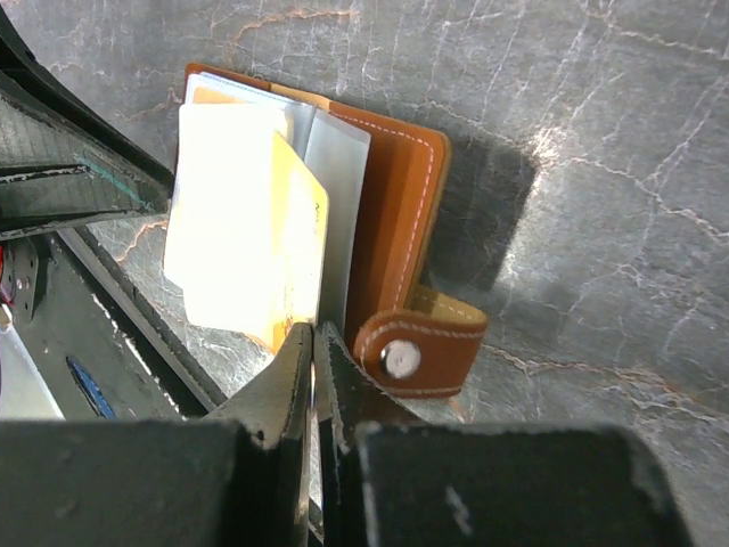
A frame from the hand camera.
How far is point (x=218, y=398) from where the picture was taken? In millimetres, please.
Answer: Somewhere near 247 millimetres.
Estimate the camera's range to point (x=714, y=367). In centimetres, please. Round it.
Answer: Approximately 12 centimetres.
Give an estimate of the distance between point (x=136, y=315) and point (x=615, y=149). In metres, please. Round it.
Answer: Roughly 0.27 metres in a straight line.
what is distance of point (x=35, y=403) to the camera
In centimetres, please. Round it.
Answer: I'd estimate 39 centimetres.
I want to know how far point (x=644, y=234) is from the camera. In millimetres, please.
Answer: It's roughly 125 millimetres from the lens.
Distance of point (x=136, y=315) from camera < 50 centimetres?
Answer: Yep
